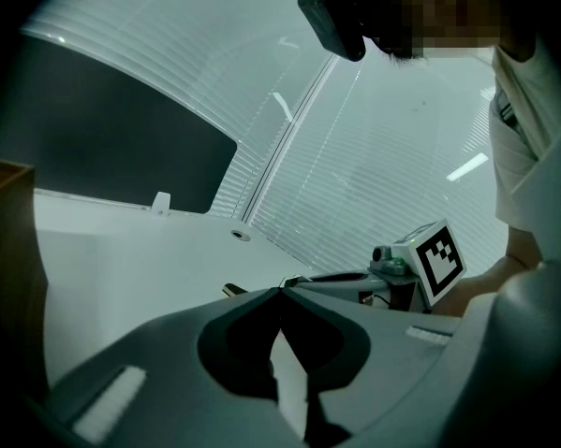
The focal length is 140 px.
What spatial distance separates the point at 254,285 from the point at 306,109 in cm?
76.1

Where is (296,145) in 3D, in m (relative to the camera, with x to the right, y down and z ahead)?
(0.071, -0.352, 0.581)

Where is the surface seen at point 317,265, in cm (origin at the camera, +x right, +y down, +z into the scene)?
(13.2, 14.9, 49.2)

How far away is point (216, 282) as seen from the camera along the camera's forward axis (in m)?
0.21

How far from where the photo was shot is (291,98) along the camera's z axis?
0.49 metres

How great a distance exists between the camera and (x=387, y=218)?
403 mm

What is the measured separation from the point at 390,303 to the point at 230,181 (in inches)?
20.15

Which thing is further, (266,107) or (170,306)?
(266,107)

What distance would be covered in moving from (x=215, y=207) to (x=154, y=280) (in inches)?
14.10

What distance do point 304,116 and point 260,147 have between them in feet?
0.98

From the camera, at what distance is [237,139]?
1.336ft

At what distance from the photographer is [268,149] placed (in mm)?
543

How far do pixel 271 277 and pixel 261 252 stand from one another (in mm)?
112

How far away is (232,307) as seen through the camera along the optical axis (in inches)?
2.67

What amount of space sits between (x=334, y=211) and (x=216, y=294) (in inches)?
17.27

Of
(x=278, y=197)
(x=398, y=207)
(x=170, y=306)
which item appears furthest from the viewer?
(x=278, y=197)

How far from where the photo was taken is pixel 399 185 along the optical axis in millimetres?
390

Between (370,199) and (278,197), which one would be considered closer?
(370,199)

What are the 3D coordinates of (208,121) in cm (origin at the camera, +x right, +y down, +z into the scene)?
(-19.1, -27.2, 30.0)

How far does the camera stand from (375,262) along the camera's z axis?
16.7cm

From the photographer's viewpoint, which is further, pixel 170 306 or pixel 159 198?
pixel 159 198

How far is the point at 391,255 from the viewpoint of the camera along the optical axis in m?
0.15

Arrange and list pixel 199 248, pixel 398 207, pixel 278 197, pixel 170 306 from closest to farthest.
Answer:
pixel 170 306 → pixel 199 248 → pixel 398 207 → pixel 278 197
